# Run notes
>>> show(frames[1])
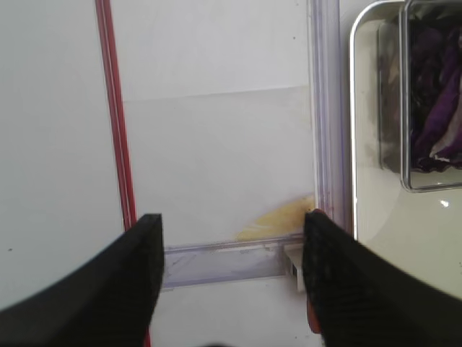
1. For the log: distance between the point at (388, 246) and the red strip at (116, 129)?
25.4 cm
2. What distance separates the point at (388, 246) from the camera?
31.5 cm
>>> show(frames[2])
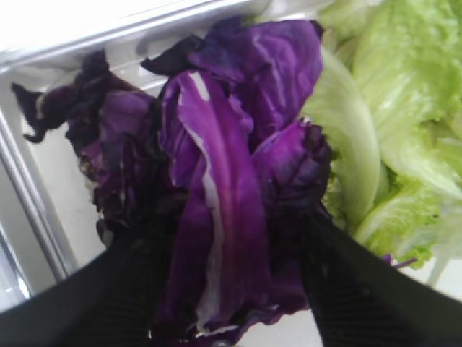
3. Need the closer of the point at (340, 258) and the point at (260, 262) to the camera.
the point at (340, 258)
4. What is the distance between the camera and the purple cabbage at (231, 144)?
12.5 cm
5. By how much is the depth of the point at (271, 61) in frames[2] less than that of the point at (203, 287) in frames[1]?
18.6 cm
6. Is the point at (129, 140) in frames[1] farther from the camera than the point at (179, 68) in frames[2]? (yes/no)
yes
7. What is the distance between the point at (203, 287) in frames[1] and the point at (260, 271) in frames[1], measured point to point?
5.3 cm
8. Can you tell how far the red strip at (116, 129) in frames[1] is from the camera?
28.5 cm
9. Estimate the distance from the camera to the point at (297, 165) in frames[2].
13.2 cm
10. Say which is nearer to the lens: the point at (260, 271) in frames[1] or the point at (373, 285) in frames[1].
the point at (373, 285) in frames[1]
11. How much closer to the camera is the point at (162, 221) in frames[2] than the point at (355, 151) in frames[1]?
18.4 cm
